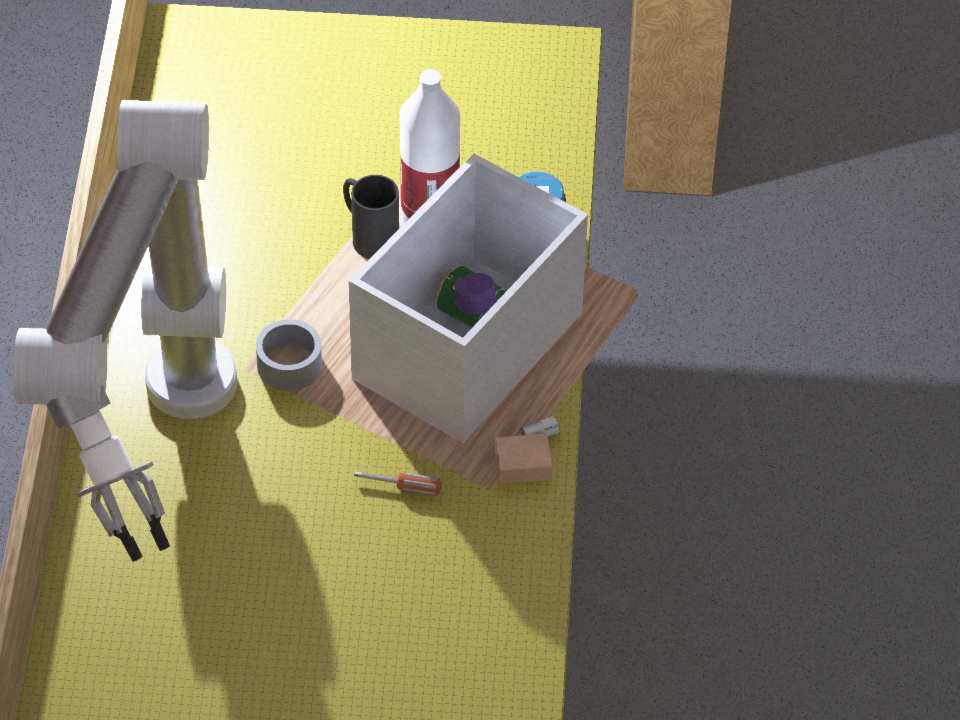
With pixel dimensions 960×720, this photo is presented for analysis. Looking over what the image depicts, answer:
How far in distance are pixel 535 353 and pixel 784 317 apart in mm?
1312

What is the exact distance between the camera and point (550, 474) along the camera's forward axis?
448.7cm

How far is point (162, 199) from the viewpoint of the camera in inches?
161.68

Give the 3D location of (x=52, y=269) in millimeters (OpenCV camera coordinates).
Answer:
(-791, -168, 5877)

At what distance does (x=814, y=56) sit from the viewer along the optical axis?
6.248m

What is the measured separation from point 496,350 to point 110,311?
2.042 feet

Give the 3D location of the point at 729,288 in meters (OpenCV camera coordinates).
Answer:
(0.461, -0.132, 5.870)

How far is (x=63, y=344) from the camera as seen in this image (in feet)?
13.418

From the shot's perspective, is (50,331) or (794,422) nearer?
(50,331)

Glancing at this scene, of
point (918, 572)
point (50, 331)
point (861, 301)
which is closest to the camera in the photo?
point (50, 331)

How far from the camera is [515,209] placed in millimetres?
4601

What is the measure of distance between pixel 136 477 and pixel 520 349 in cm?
68.3

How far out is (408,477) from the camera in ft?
14.648

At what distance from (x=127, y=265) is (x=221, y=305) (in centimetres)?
34.5

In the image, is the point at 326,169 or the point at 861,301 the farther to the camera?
the point at 861,301

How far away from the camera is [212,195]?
190.06 inches

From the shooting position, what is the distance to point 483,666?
4298 mm
